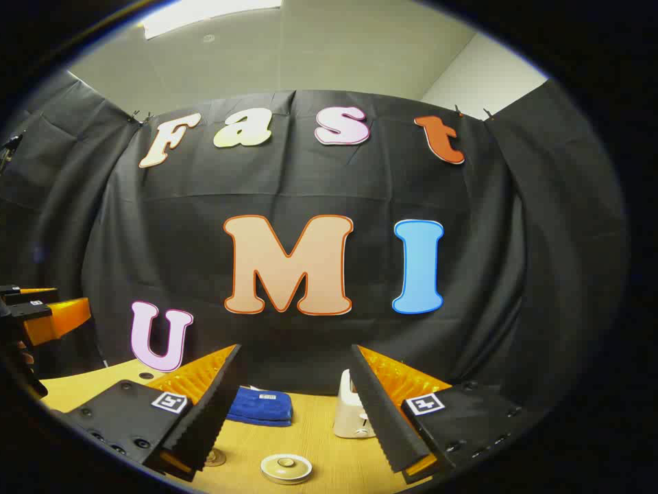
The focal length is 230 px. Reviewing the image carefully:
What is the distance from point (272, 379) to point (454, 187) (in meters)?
0.981

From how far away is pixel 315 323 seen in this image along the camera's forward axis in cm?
61.5

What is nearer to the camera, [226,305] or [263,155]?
[226,305]

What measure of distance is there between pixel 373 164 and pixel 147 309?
1.018 metres

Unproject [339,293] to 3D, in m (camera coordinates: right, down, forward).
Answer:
(0.032, 0.152, 0.618)

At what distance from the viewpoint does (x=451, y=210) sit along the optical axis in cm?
65.4

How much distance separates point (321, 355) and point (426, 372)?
0.352 metres

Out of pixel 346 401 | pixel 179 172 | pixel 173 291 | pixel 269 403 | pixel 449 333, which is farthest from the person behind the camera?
pixel 179 172

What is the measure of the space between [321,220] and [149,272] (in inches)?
26.14

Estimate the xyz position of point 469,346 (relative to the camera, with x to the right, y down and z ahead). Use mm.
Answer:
(470, 353, 541)

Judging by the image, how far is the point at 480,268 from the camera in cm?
59.3

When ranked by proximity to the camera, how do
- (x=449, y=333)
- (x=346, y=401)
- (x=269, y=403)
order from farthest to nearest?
(x=449, y=333) → (x=269, y=403) → (x=346, y=401)

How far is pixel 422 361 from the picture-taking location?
554mm

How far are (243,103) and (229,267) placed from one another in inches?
33.58

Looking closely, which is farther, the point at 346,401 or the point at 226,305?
the point at 226,305

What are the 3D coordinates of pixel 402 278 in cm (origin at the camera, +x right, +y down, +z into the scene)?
(21.9, 10.4, 61.8)

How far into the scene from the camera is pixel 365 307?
2.019 feet

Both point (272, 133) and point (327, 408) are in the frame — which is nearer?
point (327, 408)

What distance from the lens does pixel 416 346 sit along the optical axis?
1.874 ft

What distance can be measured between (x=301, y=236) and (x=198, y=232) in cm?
34.8

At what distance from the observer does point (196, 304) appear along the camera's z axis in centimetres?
61.5

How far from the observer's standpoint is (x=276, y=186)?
0.654 m

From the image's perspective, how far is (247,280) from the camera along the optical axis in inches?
23.58
